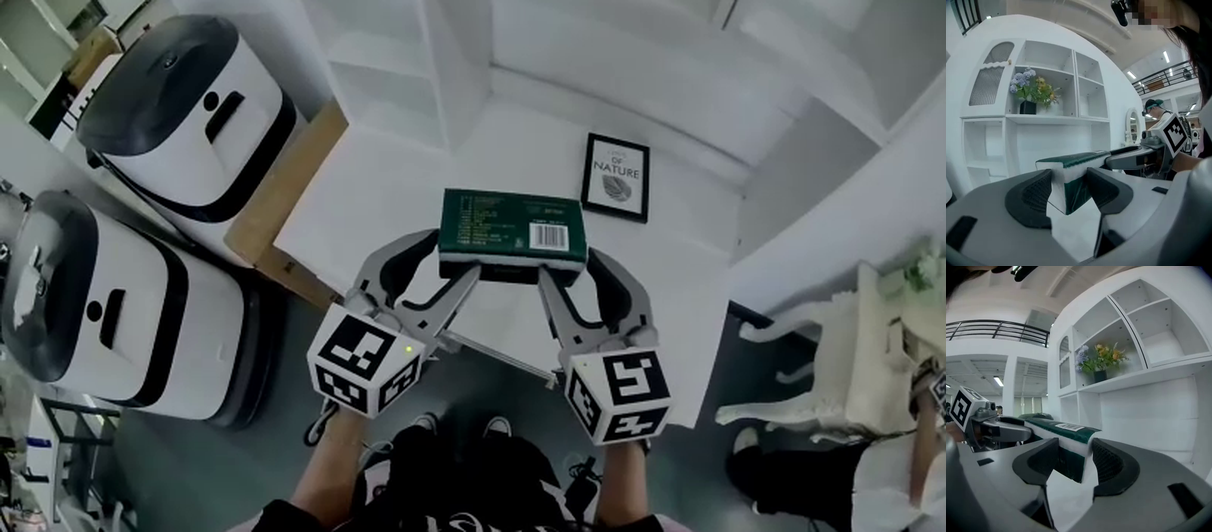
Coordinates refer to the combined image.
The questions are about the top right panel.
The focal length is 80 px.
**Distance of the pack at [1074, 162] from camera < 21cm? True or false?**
True

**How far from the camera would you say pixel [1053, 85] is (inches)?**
21.7in

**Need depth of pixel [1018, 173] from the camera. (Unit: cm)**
44.5cm

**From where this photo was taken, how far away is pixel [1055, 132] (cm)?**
63.4cm

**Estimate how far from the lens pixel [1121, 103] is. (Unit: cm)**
117.0cm

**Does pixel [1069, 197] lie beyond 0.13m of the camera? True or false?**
False

